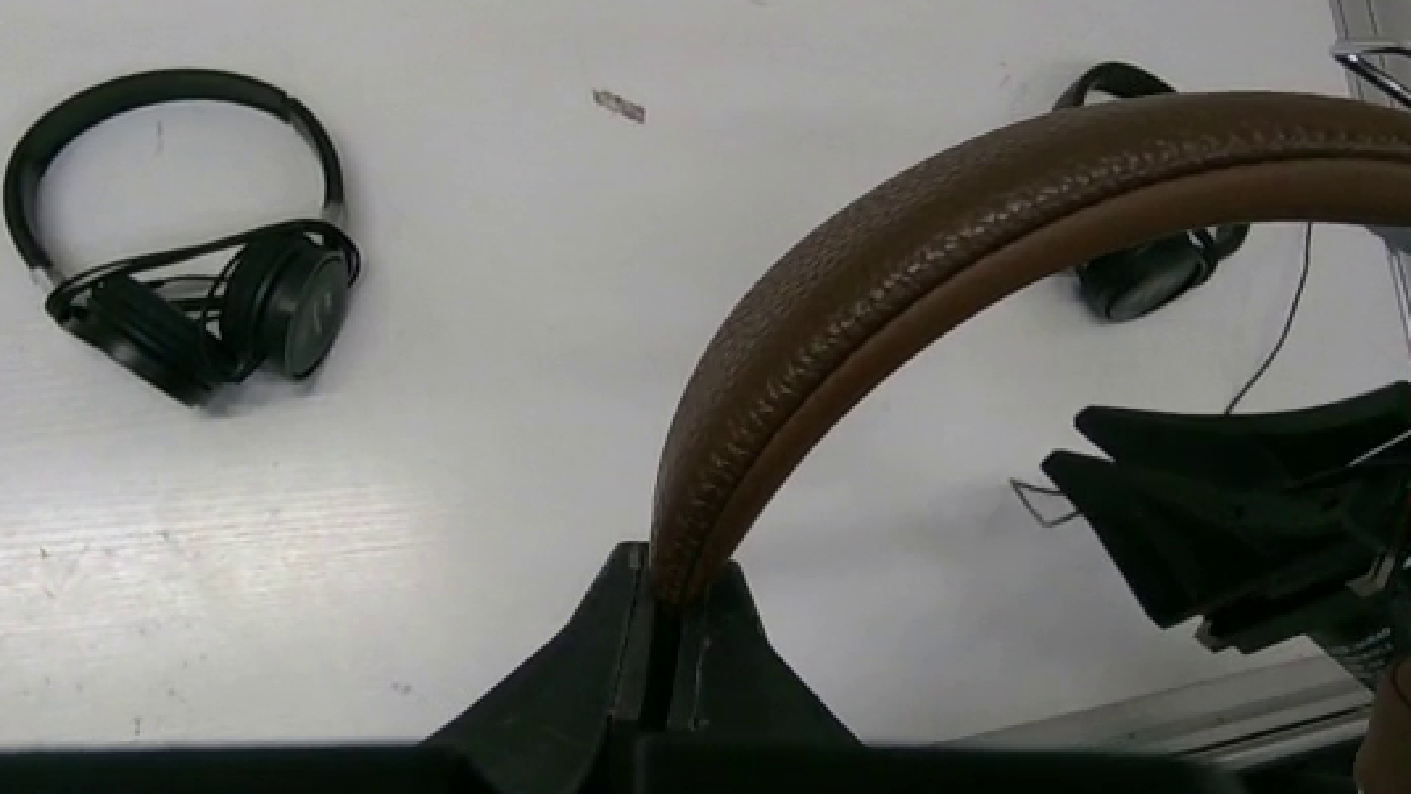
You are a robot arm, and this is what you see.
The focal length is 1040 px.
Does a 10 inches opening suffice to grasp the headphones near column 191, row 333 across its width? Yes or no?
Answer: Yes.
